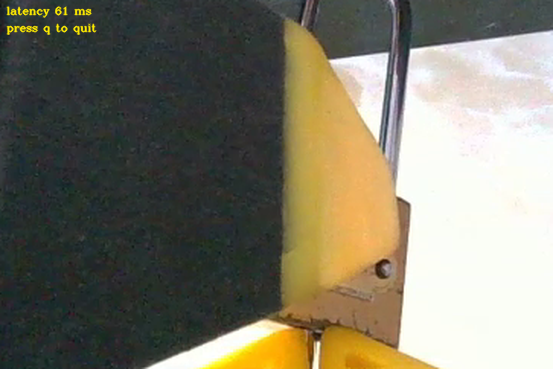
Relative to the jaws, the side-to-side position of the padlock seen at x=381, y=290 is 0.011 meters to the right.
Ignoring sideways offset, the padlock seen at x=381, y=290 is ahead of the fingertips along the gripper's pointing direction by 0.007 meters.
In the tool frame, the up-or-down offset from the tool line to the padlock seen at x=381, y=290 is 0.007 meters up.
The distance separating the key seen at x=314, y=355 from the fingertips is 0.011 meters.
